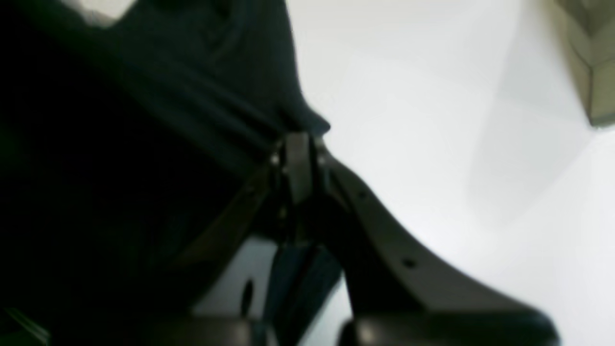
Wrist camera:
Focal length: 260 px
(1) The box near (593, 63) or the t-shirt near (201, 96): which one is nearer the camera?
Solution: The t-shirt.
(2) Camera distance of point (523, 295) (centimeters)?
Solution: 26.8 centimeters.
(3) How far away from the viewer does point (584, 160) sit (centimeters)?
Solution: 34.5 centimeters.
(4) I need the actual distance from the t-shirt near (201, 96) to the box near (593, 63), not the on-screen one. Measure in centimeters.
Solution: 55.5 centimeters.
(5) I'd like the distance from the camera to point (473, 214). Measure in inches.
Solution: 10.5 inches.
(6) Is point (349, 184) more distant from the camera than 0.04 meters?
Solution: Yes.
